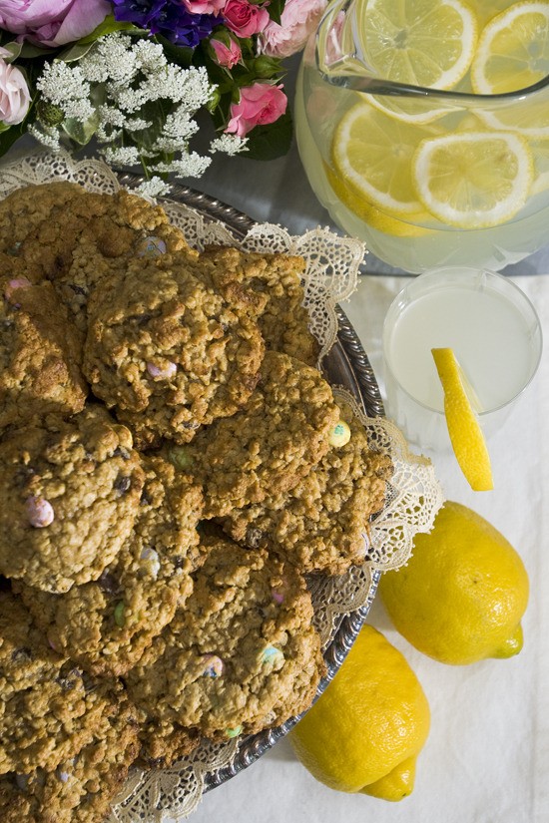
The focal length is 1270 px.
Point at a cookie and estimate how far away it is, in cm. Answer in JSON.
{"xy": [130, 582], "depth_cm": 50.9}
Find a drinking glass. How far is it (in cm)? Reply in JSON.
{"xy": [474, 342], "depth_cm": 64.4}
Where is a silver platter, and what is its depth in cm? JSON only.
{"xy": [368, 398], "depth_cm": 57.6}
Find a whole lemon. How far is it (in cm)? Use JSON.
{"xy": [367, 723], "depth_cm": 60.4}
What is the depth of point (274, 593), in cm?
53.0
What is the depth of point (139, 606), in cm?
50.5
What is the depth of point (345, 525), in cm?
53.8
